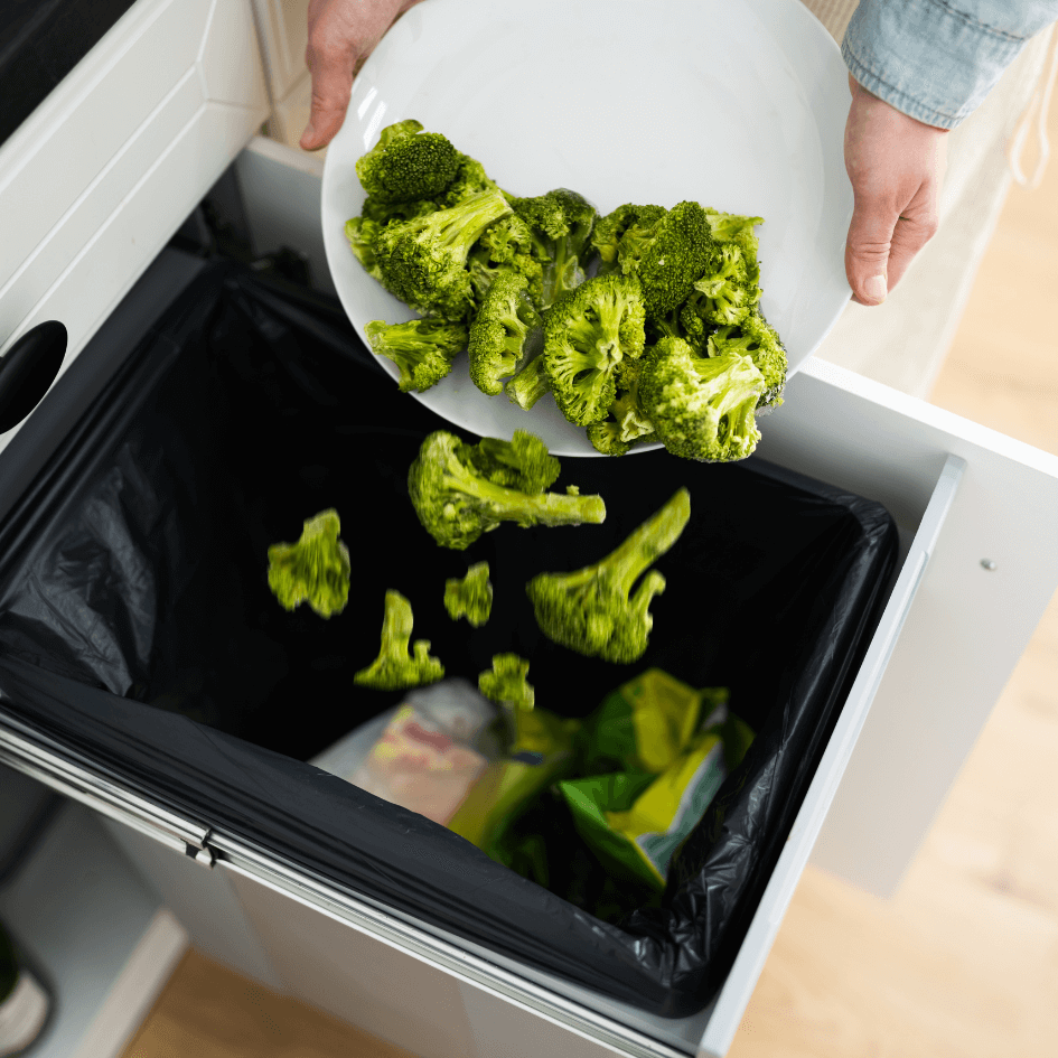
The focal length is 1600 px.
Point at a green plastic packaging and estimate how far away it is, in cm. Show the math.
Location: (651, 771)
Endpoints: (606, 865), (693, 689)
Apparent span = √((693 - 606)² + (865 - 689)²) = 196 px
Real span ≈ 12.2 cm
Depth = focal length × real span / apparent span = 1600 × 12.2 / 196 = 99.6 cm
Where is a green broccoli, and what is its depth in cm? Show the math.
Location: (479, 497)
Endpoints: (408, 479), (598, 522)
Apparent span = √((598 - 408)² + (522 - 479)²) = 195 px
Real span ≈ 11.0 cm
Depth = focal length × real span / apparent span = 1600 × 11.0 / 195 = 90.3 cm
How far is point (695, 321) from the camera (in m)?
0.832
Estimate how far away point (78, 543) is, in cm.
89.3
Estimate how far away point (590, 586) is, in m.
0.926
